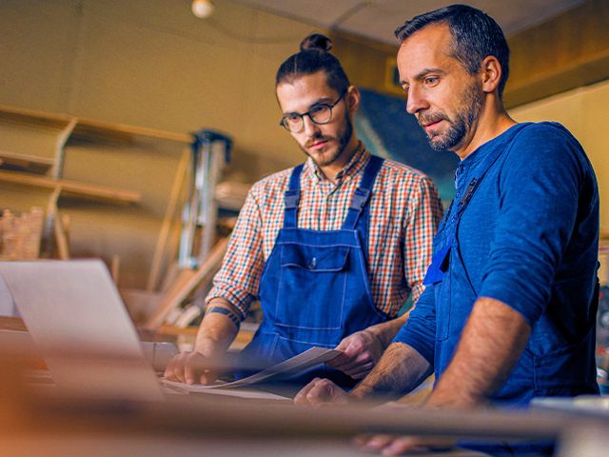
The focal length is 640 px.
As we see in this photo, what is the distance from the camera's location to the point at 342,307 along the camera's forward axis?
1.77 meters

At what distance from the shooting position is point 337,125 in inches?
74.9

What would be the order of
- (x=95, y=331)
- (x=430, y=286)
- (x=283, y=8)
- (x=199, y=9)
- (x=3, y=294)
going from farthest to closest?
1. (x=283, y=8)
2. (x=199, y=9)
3. (x=3, y=294)
4. (x=430, y=286)
5. (x=95, y=331)

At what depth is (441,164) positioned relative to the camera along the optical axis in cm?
455

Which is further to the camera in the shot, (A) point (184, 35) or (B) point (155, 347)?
(A) point (184, 35)

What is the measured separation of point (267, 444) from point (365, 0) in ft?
15.3

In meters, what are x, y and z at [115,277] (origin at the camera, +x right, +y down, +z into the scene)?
(-1.28, 0.33, 4.32)

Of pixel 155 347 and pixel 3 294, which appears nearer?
pixel 155 347

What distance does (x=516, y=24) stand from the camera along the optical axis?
4988mm

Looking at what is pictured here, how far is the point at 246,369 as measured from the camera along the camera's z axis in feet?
4.97

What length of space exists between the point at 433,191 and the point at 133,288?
3123mm

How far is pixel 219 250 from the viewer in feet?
12.6

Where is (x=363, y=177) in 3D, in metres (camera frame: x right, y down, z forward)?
(0.18, -0.15, 1.93)

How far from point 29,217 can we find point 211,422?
3737 mm

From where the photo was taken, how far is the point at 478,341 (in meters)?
0.84

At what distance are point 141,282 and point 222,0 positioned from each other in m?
2.22

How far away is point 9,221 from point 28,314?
9.87ft

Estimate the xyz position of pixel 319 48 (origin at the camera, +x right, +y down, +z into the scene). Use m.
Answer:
(0.05, -0.57, 2.03)

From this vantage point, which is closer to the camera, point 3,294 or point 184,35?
point 3,294

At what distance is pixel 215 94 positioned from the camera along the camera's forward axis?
4.86 m

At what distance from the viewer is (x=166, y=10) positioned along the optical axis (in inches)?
185

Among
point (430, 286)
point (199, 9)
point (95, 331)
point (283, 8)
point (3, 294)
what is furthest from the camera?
point (283, 8)

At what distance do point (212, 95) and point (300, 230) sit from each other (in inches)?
125
